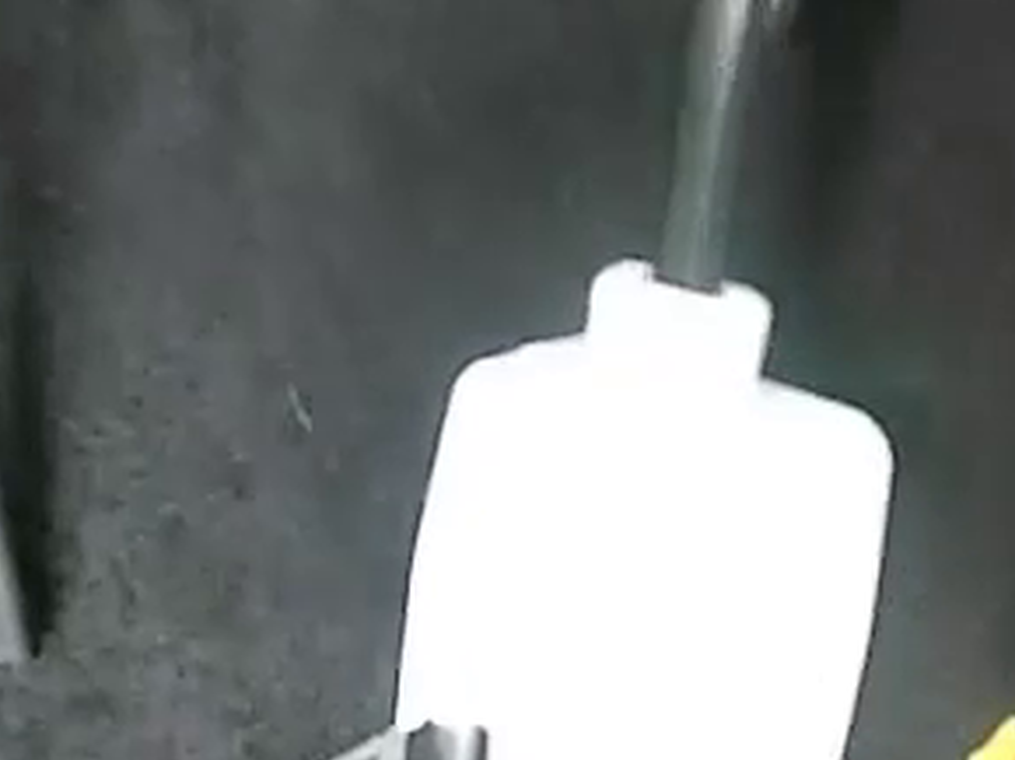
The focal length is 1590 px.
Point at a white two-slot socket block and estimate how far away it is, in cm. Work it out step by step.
Location: (642, 698)
Opposite edges: (408, 618), (847, 723)
Size in pixels = √((847 - 408)² + (723 - 618)²) = 451 px
Physical size ≈ 3.2 cm
Distance from the camera = focal length × physical size / size in pixels = 1590 × 3.2 / 451 = 11.3 cm
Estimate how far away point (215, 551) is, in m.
0.131
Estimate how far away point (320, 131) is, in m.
0.118
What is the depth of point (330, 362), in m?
0.125
